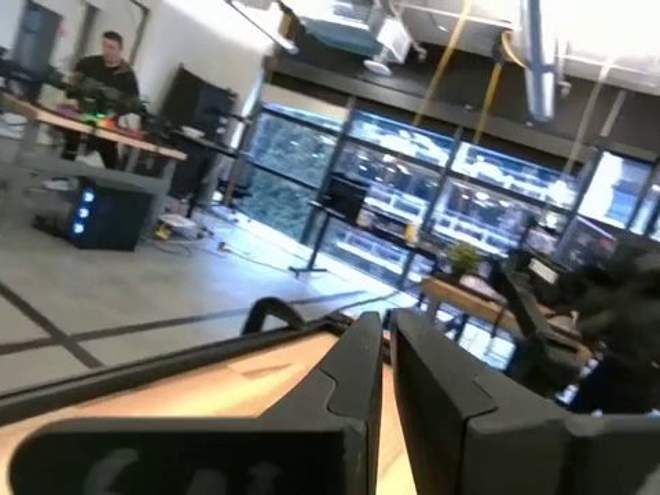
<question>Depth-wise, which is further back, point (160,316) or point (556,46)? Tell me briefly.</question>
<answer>Point (556,46) is further away.</answer>
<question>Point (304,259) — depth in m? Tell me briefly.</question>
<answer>5.18 m.</answer>
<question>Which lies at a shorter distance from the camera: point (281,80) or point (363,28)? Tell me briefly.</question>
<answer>The nearer one is point (363,28).</answer>
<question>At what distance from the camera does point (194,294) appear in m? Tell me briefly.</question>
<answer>Maybe 3.16 m.</answer>
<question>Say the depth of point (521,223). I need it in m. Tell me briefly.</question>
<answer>The camera is 4.47 m from point (521,223).</answer>
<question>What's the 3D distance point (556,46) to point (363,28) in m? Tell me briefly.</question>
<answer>roughly 2.02 m</answer>
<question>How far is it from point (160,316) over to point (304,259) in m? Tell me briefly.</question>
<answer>I'd say 2.66 m.</answer>
